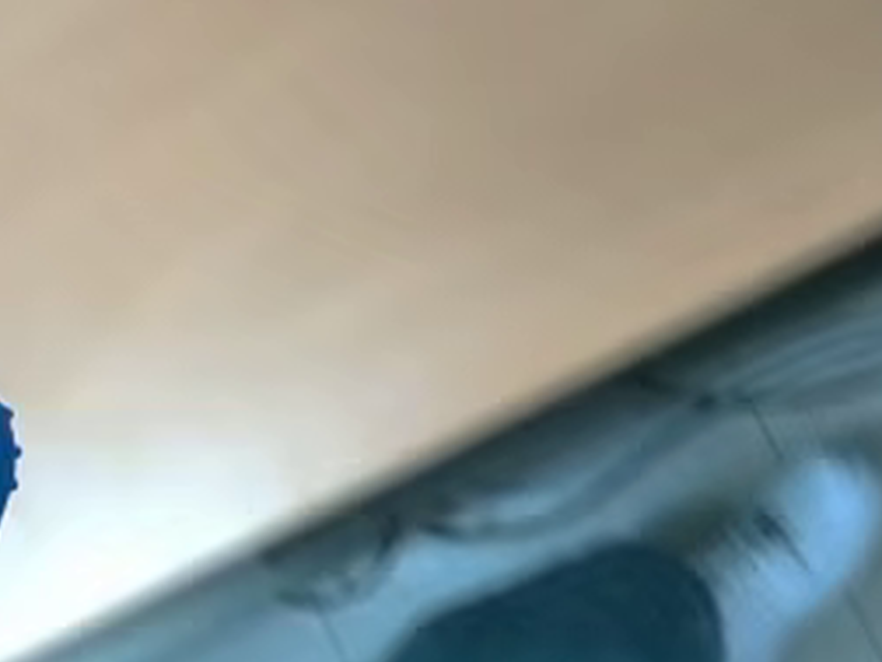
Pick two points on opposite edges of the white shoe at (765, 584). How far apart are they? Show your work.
Real size ~ 10.2 cm
Edges: (704, 539), (811, 618)
Size in the image = sqrt((811 - 704)**2 + (618 - 539)**2) = 133 px
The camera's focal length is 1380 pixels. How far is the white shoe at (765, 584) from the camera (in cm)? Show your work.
Depth = focal length * real size / size in the image = 1380 * 10.2 / 133 = 105.8 cm
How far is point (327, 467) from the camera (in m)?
0.490
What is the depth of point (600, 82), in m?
0.445
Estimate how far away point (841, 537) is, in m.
1.067
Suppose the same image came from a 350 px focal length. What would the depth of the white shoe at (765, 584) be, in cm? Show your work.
Depth = focal length * real size / size in the image = 350 * 10.2 / 133 = 26.8 cm
